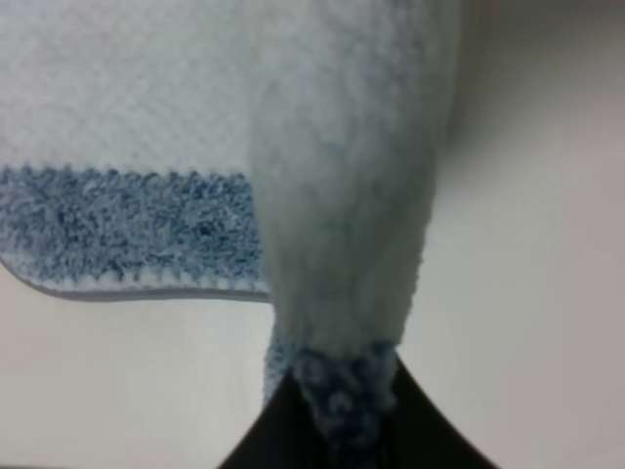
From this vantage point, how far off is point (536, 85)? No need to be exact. Approx. 22 centimetres.
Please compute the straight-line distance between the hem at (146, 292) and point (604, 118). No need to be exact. Approx. 19 centimetres.
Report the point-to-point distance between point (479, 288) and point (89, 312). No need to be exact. Approx. 16 centimetres.
